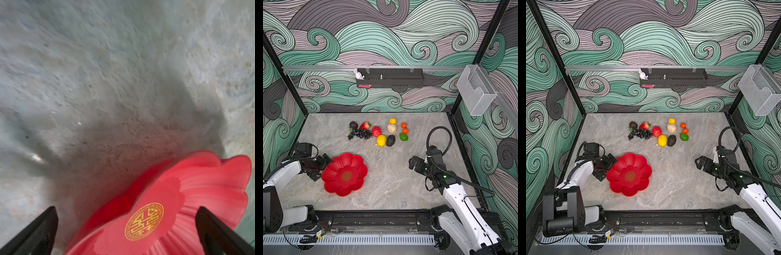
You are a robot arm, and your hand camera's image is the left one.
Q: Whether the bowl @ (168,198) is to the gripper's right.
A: yes
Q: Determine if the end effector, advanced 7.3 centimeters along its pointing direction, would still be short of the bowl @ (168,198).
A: no
